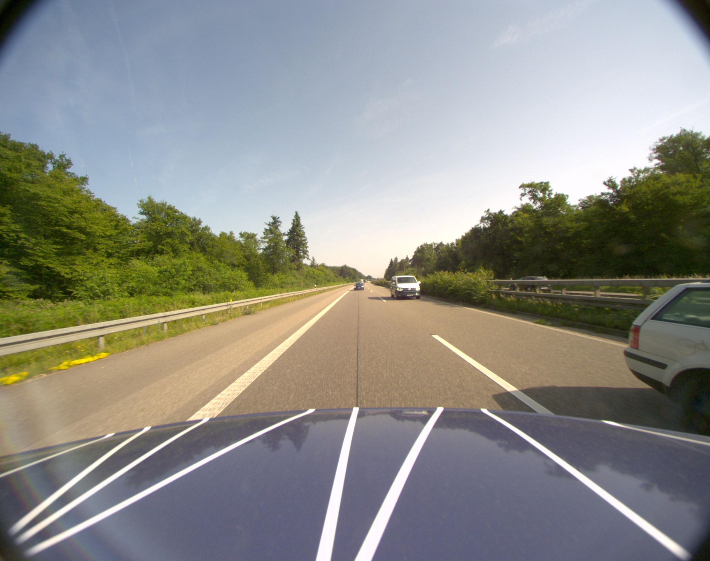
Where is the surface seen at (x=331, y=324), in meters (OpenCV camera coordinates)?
(-0.97, 1.63, 9.80)

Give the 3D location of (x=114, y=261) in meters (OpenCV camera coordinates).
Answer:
(-25.55, -2.32, 26.34)

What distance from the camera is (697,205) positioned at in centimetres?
2656

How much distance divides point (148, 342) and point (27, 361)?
6.84 ft

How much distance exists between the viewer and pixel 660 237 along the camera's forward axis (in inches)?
1148

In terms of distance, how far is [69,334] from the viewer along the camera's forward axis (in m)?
6.38

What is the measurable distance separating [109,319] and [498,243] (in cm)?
6017

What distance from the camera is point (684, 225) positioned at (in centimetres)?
2796

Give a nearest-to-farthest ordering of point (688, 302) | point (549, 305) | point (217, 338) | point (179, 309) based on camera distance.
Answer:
point (688, 302), point (549, 305), point (217, 338), point (179, 309)

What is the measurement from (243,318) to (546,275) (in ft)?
169

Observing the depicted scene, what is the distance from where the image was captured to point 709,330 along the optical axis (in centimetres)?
272

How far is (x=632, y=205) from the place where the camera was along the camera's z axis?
100 feet

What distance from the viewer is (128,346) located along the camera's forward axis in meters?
6.53

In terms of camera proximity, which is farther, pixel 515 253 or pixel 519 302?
pixel 515 253

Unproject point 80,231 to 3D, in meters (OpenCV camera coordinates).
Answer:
(-25.83, -4.90, 23.39)

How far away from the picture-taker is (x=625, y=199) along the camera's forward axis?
100.0 feet

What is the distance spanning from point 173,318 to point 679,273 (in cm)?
4299

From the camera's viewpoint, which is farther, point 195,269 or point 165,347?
point 195,269

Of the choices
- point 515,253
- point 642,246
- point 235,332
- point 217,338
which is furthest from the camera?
point 515,253

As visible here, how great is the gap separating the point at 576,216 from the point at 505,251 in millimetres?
13332

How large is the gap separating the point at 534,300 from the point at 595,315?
2.96 feet

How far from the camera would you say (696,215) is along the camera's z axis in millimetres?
26543

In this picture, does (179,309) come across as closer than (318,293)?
Yes
